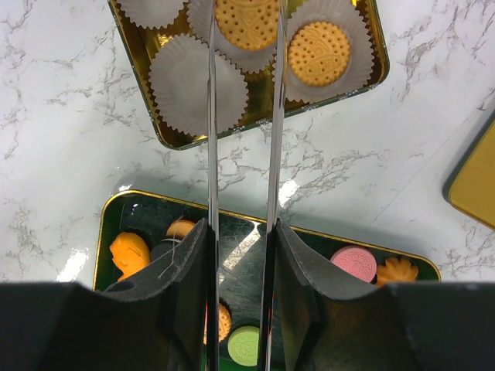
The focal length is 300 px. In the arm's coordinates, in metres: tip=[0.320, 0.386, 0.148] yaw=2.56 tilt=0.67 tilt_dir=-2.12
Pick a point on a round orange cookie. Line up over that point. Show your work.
Round orange cookie: pixel (319, 48)
Going straight down, the gripper lands at: (246, 181)
Offset right in the picture ~ 0.057 m
Offset up in the picture ~ 0.109 m
Picture right, in the arm's axes = (cos(yaw), sin(yaw)) = (cos(2.56), sin(2.56)) = (-0.836, 0.549)
Picture up, in the arm's axes = (-sin(yaw), cos(yaw)) = (-0.549, -0.836)
Move = offset right * picture right + offset up * picture up = 0.057 * (-0.836, 0.549) + 0.109 * (-0.549, -0.836) = (-0.107, -0.060) m
Target = tip + move = (0.320, 0.386) + (-0.107, -0.060) = (0.213, 0.326) m
Distance to move = sqrt((-0.107)**2 + (-0.060)**2) = 0.123 m
Lined up to begin with (within 0.02 m)? 0.123 >= 0.02, so no
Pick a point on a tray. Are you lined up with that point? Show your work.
Tray: pixel (143, 42)
Going straight down, the gripper lands at: (246, 181)
Offset right in the picture ~ -0.078 m
Offset up in the picture ~ 0.113 m
Picture right, in the arm's axes = (cos(yaw), sin(yaw)) = (cos(2.56), sin(2.56)) = (-0.836, 0.549)
Picture up, in the arm's axes = (-sin(yaw), cos(yaw)) = (-0.549, -0.836)
Move = offset right * picture right + offset up * picture up = -0.078 * (-0.836, 0.549) + 0.113 * (-0.549, -0.836) = (0.003, -0.137) m
Target = tip + move = (0.320, 0.386) + (0.003, -0.137) = (0.323, 0.249) m
Distance to move = sqrt(0.003**2 + (-0.137)**2) = 0.137 m
Lined up (within 0.02 m)? 0.137 >= 0.02, so no
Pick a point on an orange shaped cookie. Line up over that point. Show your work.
Orange shaped cookie: pixel (396, 270)
Going straight down, the gripper lands at: (246, 181)
Offset right in the picture ~ 0.141 m
Offset up in the picture ~ -0.084 m
Picture right, in the arm's axes = (cos(yaw), sin(yaw)) = (cos(2.56), sin(2.56)) = (-0.836, 0.549)
Picture up, in the arm's axes = (-sin(yaw), cos(yaw)) = (-0.549, -0.836)
Move = offset right * picture right + offset up * picture up = 0.141 * (-0.836, 0.549) + (-0.084) * (-0.549, -0.836) = (-0.072, 0.148) m
Target = tip + move = (0.320, 0.386) + (-0.072, 0.148) = (0.248, 0.534) m
Distance to move = sqrt((-0.072)**2 + 0.148**2) = 0.165 m
Lined up to begin with (within 0.02 m)? 0.165 >= 0.02, so no
